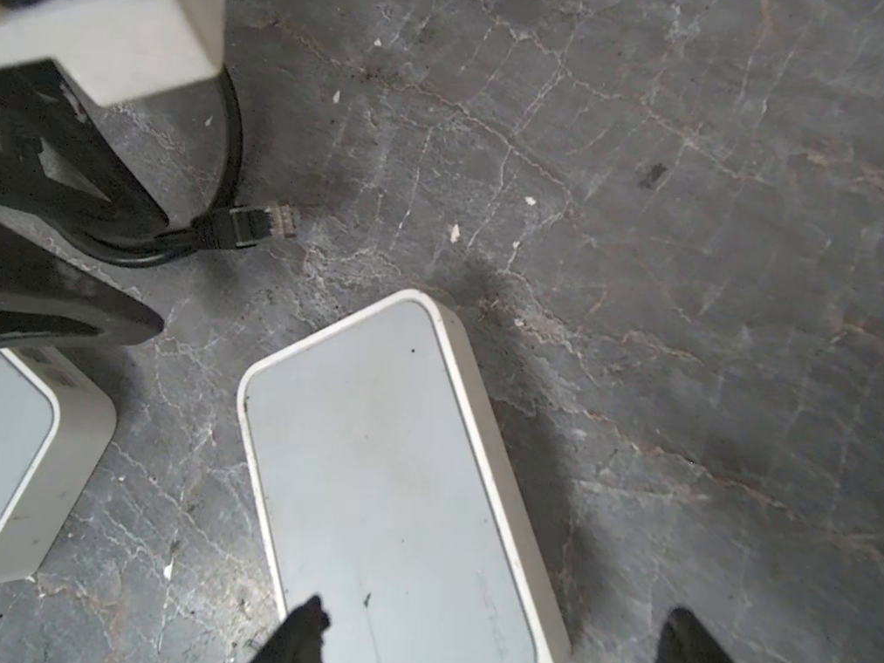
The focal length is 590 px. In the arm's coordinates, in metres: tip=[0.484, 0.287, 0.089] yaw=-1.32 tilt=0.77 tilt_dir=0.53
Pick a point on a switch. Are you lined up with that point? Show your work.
Switch: pixel (397, 527)
Spot straight below the gripper: (551, 571)
Offset right in the picture ≈ -0.040 m
Offset up in the picture ≈ 0.010 m
Picture right, in the arm's axes = (cos(yaw), sin(yaw)) = (cos(-1.32), sin(-1.32)) = (0.248, -0.969)
Picture up, in the arm's axes = (-sin(yaw), cos(yaw)) = (0.969, 0.248)
Move = offset right · picture right + offset up · picture up = -0.040 · (0.248, -0.969) + 0.010 · (0.969, 0.248) = (0.000, 0.041) m
New position = tip + move = (0.484, 0.287) + (0.000, 0.041) = (0.484, 0.328) m
Length of the move = √(0.000² + 0.041²) = 0.041 m
Lined up (within 0.02 m)? 0.041 ≥ 0.02, so no
